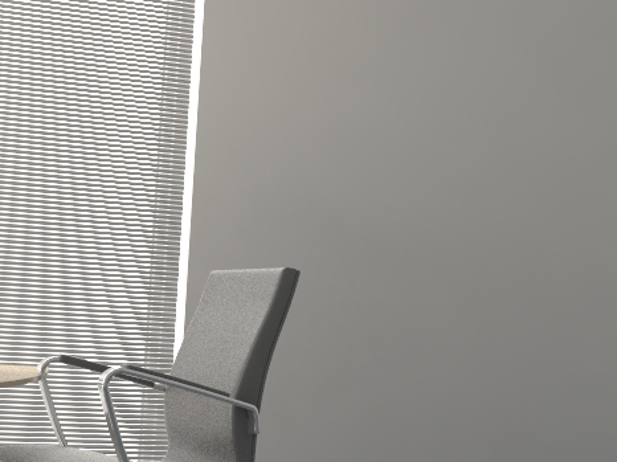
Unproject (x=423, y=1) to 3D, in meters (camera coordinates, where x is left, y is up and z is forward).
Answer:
(-0.48, 0.95, 4.91)

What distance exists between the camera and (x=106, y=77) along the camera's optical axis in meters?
4.65

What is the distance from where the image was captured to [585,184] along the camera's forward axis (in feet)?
16.5

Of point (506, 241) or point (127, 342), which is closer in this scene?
point (127, 342)

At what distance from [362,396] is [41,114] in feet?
5.42

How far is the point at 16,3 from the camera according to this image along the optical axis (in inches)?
181

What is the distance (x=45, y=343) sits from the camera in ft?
14.9

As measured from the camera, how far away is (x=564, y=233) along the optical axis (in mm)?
4997

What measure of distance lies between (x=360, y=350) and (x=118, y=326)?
0.96 metres

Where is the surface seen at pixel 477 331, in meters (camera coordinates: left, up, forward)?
(-0.71, -0.42, 4.87)

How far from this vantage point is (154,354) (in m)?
4.62

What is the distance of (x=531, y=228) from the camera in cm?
496

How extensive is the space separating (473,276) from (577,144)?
752 millimetres

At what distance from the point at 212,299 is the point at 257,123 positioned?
4.98ft

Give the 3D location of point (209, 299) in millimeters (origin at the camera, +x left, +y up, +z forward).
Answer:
(275, -195, 3340)

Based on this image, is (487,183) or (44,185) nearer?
(44,185)

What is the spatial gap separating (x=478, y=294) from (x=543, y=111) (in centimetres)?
84

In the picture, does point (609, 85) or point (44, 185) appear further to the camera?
point (609, 85)

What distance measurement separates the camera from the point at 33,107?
15.1 feet

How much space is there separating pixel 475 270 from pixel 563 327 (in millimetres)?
471

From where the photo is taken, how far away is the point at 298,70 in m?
4.77
